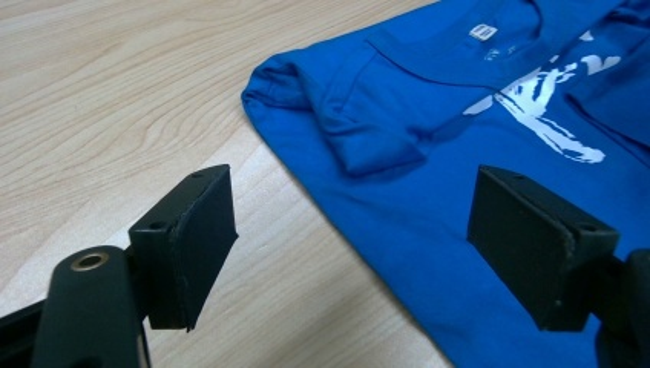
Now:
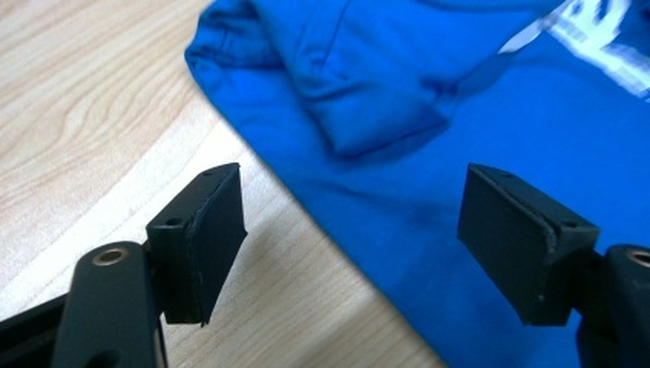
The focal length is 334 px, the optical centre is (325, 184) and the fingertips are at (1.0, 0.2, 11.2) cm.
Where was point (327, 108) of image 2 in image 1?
[342, 140]
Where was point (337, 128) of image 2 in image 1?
[348, 154]
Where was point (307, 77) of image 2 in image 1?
[328, 118]
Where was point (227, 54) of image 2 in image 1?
[270, 97]
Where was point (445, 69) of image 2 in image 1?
[424, 122]
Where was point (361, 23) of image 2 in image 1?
[368, 86]
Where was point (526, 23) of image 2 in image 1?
[483, 96]
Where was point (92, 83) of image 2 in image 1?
[167, 108]
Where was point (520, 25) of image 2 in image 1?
[478, 97]
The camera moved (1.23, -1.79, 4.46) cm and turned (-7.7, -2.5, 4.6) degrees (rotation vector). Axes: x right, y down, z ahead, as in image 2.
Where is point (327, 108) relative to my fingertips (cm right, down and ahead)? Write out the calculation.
In image 1: (342, 140)
Lens distortion: small
Corrected for the turn = (342, 140) rotated by (7.7, 2.5, -4.6) degrees = (352, 91)
Disparity in x = 352 - 327 = 25 px
Pixels from centre = 352 - 325 = 27 px
Depth = (focal length * move right - pixels from centre * move ahead) / disparity = (334 * 1.23 - 27 * 4.46) / 25 = (410.82 - 120.42) / 25 = 290.4 / 25 = 11.6 cm
Right of the camera = (x - centre x) * depth / focal length = (327 - 325) * 11.6 / 334 = 0.1 cm
Down from the camera = (y - centre y) * depth / focal length = (108 - 184) * 11.6 / 334 = -2.6 cm
From the fingertips = (right, down, depth) - fingertips = (0.1, -2.6, 11.6) - (1.0, 0.2, 11.2) = (-0.9, -2.8, 0.4) cm
Between the fingers? no
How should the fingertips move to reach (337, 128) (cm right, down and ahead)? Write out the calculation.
In image 1: (348, 154)
Lens distortion: small
Corrected for the turn = (348, 154) rotated by (7.7, 2.5, -4.6) degrees = (359, 105)
Disparity in y = 105 - 128 = -23 px
Pixels from centre = 105 - 184 = -79 px
Depth = (focal length * move down - pixels from centre * move ahead) / disparity = (334 * (-1.79) - (-79) * 4.46) / (-23) = (-597.86 - (-352.34)) / (-23) = -245.52 / (-23) = 10.7 cm
Right of the camera = (x - centre x) * depth / focal length = (337 - 325) * 10.7 / 334 = 0.4 cm
Down from the camera = (y - centre y) * depth / focal length = (128 - 184) * 10.7 / 334 = -1.8 cm
From the fingertips = (right, down, depth) - fingertips = (0.4, -1.8, 10.7) - (1.0, 0.2, 11.2) = (-0.6, -2.0, -0.5) cm
Between the fingers? no
